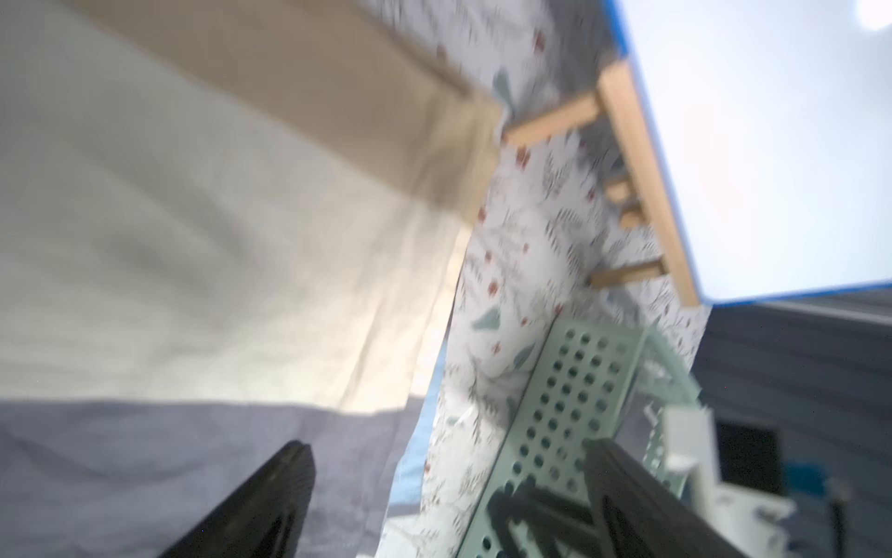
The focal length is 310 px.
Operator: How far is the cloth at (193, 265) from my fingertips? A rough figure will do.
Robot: ~13cm.
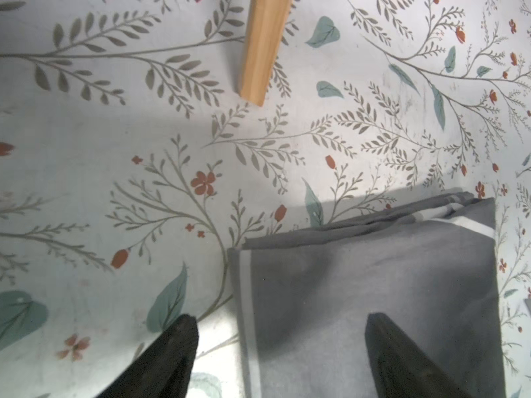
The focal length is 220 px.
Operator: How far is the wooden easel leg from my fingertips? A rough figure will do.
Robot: ~12cm.
